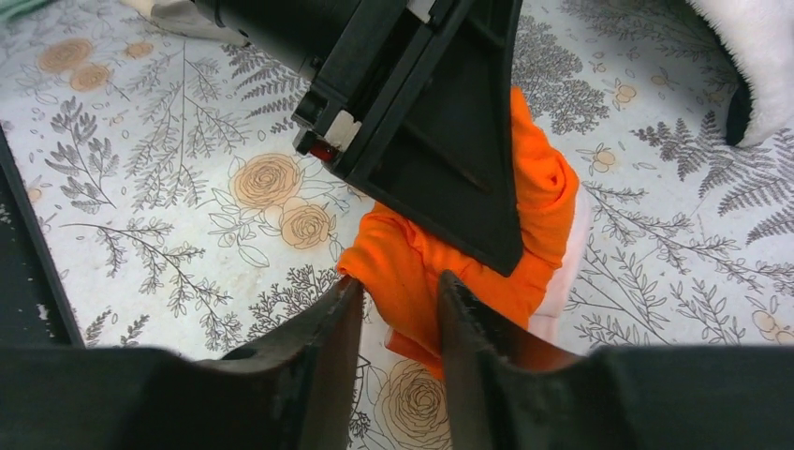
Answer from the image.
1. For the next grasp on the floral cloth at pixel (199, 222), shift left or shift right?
Left
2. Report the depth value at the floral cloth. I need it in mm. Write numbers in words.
Two hundred eighteen millimetres
